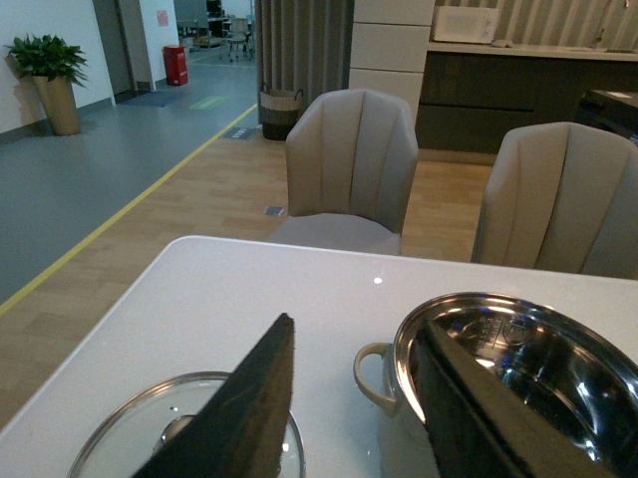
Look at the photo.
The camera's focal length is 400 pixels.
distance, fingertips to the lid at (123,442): 44.2 centimetres
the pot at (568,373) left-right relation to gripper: Right
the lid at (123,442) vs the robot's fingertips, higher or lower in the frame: Lower
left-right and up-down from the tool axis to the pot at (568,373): 25.7 centimetres to the right, 25.8 centimetres down
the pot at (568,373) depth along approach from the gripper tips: 21.5 centimetres
